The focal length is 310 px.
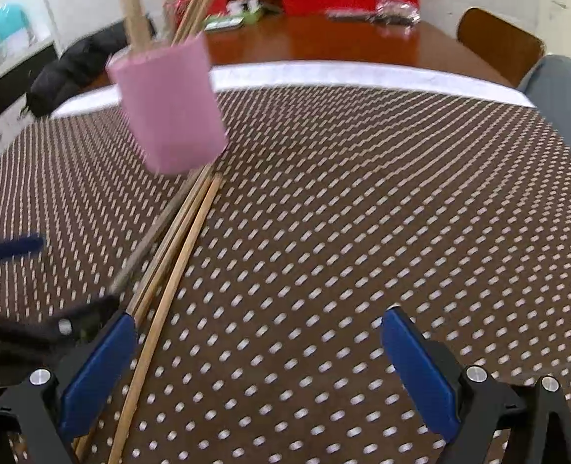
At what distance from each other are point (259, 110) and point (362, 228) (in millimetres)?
188

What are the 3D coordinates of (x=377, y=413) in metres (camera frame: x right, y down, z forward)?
(0.046, 0.086, 0.123)

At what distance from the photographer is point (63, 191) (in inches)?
10.12

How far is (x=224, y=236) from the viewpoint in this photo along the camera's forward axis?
0.202m

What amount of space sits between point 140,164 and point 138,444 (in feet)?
0.800

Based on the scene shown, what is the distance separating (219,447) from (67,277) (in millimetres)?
166

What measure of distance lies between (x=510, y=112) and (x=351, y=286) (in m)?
0.337

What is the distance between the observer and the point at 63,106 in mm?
442

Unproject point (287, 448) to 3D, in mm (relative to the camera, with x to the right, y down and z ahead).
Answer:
(3, 100, 116)

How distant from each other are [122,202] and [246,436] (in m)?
0.208

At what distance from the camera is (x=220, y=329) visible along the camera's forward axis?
15.9cm

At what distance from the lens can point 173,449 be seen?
0.115 meters

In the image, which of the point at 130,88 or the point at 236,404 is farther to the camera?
the point at 130,88

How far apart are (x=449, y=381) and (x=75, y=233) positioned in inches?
10.58

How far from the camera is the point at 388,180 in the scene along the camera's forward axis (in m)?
0.223

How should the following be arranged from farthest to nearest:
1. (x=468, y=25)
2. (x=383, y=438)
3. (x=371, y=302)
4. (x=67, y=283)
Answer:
(x=468, y=25)
(x=67, y=283)
(x=371, y=302)
(x=383, y=438)

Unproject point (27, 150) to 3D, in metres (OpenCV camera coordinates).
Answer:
(-0.395, -0.126, 0.335)

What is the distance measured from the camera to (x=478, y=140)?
25.6 centimetres

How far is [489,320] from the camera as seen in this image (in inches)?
5.63

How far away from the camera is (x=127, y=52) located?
208 mm

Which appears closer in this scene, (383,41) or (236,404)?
(236,404)

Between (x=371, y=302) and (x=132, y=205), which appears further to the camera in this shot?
(x=132, y=205)

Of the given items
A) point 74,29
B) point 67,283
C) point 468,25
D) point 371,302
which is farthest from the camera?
point 74,29
